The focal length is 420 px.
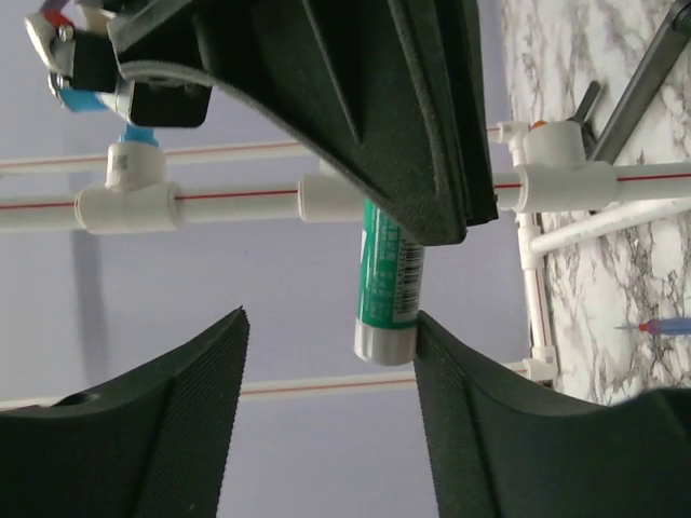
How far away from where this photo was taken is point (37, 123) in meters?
0.762

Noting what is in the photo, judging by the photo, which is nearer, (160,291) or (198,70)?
(198,70)

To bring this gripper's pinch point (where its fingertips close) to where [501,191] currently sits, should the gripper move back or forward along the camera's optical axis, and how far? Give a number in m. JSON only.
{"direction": "forward", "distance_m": 0.136}

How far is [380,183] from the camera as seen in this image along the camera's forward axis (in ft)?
0.358

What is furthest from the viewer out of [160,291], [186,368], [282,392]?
[160,291]

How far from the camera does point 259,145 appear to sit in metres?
0.673

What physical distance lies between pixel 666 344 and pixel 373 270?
1.364 ft

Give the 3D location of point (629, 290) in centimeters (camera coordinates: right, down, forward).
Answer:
(30.2, 2.9, 45.0)

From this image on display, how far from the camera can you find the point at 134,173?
0.283m

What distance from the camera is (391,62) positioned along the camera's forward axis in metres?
0.102

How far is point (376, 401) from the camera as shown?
737 millimetres

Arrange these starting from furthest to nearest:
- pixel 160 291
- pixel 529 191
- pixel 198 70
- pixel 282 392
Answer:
pixel 160 291 > pixel 282 392 > pixel 529 191 > pixel 198 70

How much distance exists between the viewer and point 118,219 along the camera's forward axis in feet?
0.918

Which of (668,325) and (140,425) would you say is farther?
(668,325)

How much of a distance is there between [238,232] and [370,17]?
68.2cm

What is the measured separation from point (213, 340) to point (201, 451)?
0.028 meters

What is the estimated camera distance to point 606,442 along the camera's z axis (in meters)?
0.043

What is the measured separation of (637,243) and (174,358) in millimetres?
478

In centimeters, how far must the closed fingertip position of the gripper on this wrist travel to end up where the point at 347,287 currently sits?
59.9

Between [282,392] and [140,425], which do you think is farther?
[282,392]

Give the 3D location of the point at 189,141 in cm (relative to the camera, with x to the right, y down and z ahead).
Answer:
(-28.5, -21.9, 75.2)

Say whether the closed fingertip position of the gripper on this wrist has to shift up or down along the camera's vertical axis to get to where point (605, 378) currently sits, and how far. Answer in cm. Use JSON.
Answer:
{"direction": "down", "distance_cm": 11.9}

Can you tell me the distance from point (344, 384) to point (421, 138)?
574 mm

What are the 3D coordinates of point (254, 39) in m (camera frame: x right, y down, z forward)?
(-0.027, -0.065, 0.120)

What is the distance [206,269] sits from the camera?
2.454 ft

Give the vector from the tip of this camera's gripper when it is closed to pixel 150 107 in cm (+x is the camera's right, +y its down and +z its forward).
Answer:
(-8.0, -8.7, 3.3)

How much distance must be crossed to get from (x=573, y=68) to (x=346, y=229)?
41.2cm
